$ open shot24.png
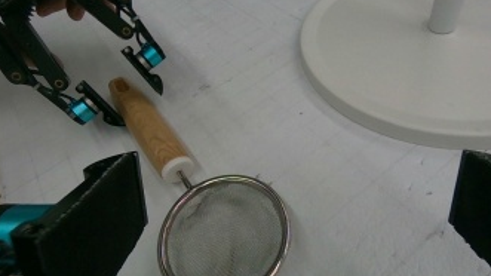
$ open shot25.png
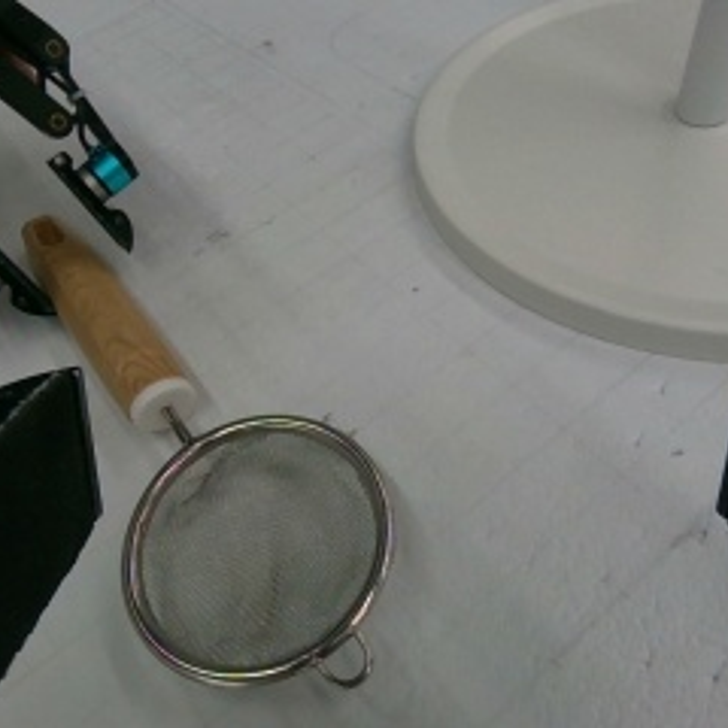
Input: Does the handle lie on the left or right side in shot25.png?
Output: left
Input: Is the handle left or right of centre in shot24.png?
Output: left
